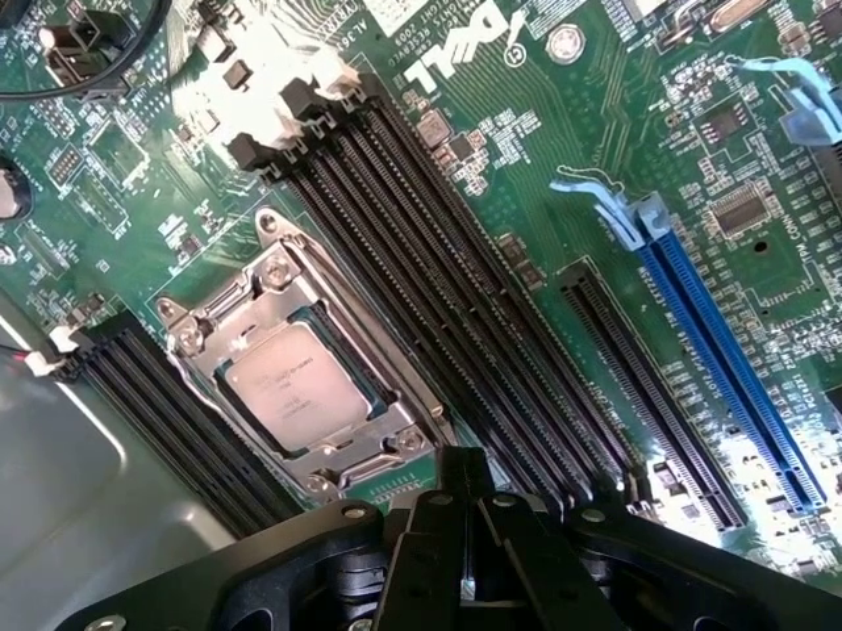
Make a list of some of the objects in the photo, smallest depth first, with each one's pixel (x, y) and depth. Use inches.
1. blue pcie slot: [643, 228]; 4.6 in
2. black pcie slot: [632, 368]; 5.4 in
3. black pcie slot: [455, 224]; 5.4 in
4. black memory slot: [363, 175]; 5.6 in
5. black pcie slot: [488, 421]; 6.4 in
6. silver cpu processor: [287, 350]; 6.5 in
7. green motherboard: [140, 197]; 6.6 in
8. metal cpu socket: [294, 385]; 6.7 in
9. black pcie slot: [120, 359]; 7.7 in

